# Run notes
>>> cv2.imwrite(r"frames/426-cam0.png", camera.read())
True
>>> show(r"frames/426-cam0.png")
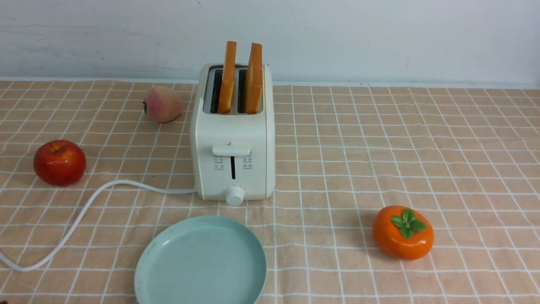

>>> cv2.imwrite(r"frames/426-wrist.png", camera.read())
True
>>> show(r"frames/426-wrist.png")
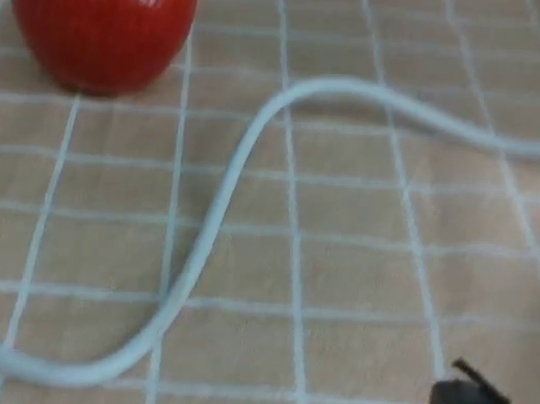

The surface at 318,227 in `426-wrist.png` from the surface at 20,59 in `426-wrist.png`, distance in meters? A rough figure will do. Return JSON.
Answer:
{"result_m": 0.16}
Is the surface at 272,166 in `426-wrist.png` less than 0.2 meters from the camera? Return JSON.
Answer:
{"result": false}
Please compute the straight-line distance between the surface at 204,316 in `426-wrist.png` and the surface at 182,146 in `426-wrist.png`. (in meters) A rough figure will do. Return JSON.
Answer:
{"result_m": 0.10}
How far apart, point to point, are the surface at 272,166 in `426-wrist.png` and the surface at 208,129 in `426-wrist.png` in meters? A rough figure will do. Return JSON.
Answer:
{"result_m": 0.03}
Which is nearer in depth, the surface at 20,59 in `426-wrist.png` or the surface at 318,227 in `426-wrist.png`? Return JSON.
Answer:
{"result": "surface at 318,227 in `426-wrist.png`"}
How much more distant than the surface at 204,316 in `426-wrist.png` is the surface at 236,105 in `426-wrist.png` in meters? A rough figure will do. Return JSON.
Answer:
{"result_m": 0.10}
